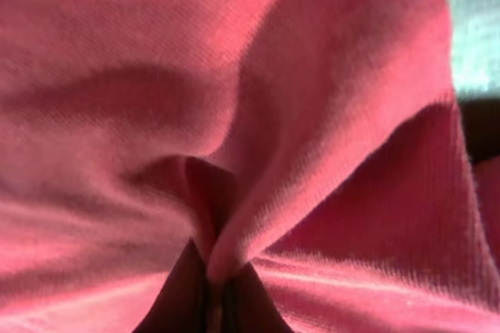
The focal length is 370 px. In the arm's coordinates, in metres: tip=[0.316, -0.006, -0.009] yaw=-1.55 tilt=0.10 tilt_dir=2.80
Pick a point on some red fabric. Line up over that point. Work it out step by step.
Red fabric: at (140, 87)
Where the gripper would land: (213, 227)
Offset right in the picture ≈ -0.017 m
Offset up in the picture ≈ 0.043 m
Picture right, in the arm's axes = (cos(yaw), sin(yaw)) = (cos(-1.55), sin(-1.55)) = (0.021, -1.000)
Picture up, in the arm's axes = (-sin(yaw), cos(yaw)) = (1.000, 0.021)
Move = offset right * picture right + offset up * picture up = -0.017 * (0.021, -1.000) + 0.043 * (1.000, 0.021) = (0.043, 0.018) m
New position = tip + move = (0.316, -0.006) + (0.043, 0.018) = (0.359, 0.012) m
Length of the move = sqrt(0.043^2 + 0.018^2) = 0.047 m
Lined up already (within 0.02 m)? 0.047 >= 0.02, so no
